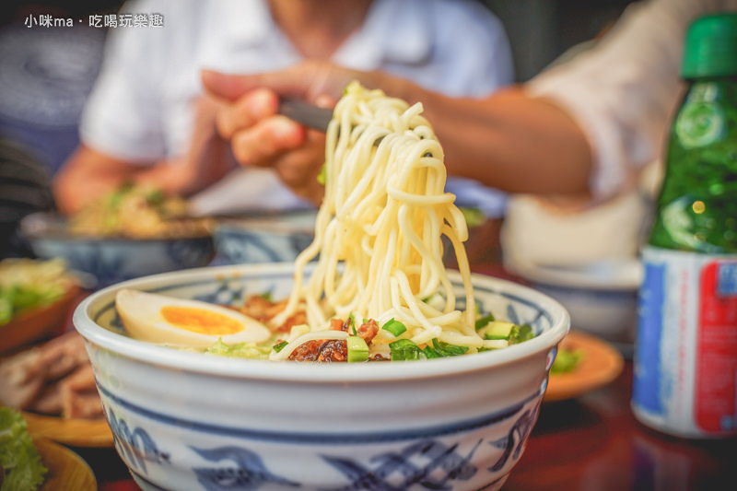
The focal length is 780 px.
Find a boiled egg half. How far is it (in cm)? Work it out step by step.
Location: (185, 321)
Endpoints: (117, 310), (270, 334)
Apparent size = sqrt((270 - 117)**2 + (334 - 310)**2) = 155 px
True size ~ 6.1 cm
Distance = focal length * true size / apparent size = 780 * 6.1 / 155 = 30.7 cm
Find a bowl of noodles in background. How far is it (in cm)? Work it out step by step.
Location: (123, 237)
Endpoints: (24, 237), (212, 235)
Apparent size = sqrt((212 - 24)**2 + (237 - 235)**2) = 188 px
True size ~ 14.4 cm
Distance = focal length * true size / apparent size = 780 * 14.4 / 188 = 59.7 cm
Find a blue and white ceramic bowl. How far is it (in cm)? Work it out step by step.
Location: (115, 251)
Endpoints: (27, 239), (209, 263)
Apparent size = sqrt((209 - 27)**2 + (263 - 239)**2) = 184 px
True size ~ 13.3 cm
Distance = focal length * true size / apparent size = 780 * 13.3 / 184 = 56.4 cm
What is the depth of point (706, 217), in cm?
35.0
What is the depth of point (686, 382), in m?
0.34
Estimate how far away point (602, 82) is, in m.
0.71
